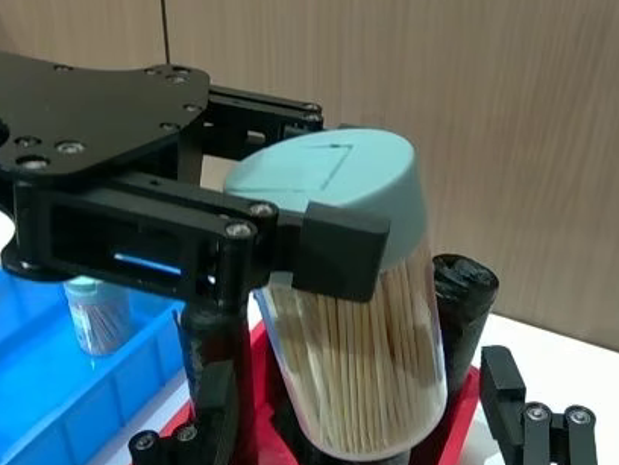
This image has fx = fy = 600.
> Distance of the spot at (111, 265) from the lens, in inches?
4.9 in
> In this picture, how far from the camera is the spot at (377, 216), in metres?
0.127 m
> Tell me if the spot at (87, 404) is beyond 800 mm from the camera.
no
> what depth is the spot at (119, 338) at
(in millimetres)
548 mm
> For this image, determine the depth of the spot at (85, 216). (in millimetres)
120 mm
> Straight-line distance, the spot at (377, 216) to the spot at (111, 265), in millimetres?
56 mm
